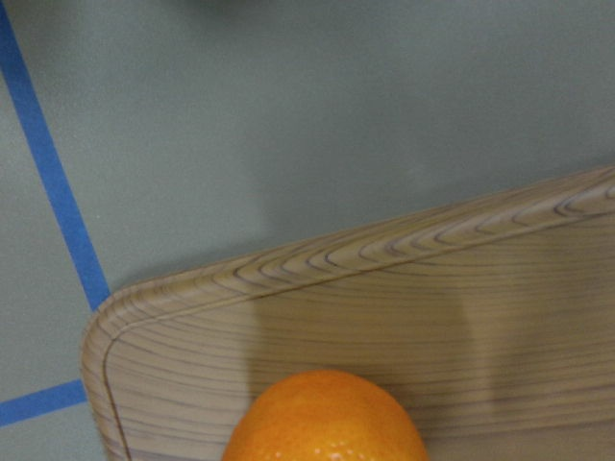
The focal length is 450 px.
pixel <562, 340> depth (inches)	6.0
distance from camera to pixel <536, 193> (inches)	6.2
real distance pixel <291, 86> to pixel <346, 158> (inches)	1.3
Euclidean pixel <536, 193>–pixel <207, 378> (inches)	5.4
depth of pixel <207, 378> (inches)	6.5
spatial distance pixel <562, 340> to pixel <476, 296> (inches)	1.3
camera depth of pixel <291, 86> (inches)	6.6
